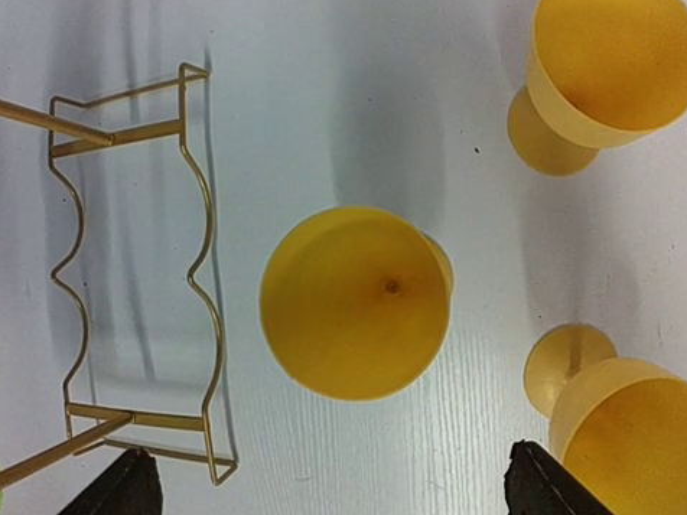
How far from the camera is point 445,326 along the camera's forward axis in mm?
199

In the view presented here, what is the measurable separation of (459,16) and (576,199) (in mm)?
169

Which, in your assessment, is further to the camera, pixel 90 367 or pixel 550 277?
pixel 90 367

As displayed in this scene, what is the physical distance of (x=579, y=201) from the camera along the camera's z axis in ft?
1.105

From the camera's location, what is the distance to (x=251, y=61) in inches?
15.48

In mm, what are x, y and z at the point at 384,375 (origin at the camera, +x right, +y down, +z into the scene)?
(18, 52, 214)

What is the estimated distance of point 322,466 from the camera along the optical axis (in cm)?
38.6

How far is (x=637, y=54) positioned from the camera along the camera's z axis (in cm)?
21.3

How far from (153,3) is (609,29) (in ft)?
1.330

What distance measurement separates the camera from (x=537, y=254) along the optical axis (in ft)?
1.132

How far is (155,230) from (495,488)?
35.9 centimetres

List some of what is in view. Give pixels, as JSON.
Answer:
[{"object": "yellow glass", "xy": [352, 303]}]

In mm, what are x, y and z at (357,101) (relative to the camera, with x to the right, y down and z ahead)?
(11, -121, 373)

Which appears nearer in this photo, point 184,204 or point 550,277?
point 550,277

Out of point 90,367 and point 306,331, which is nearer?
point 306,331

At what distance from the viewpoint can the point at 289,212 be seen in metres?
0.387

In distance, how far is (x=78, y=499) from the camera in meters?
0.072

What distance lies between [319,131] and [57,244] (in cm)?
29.2
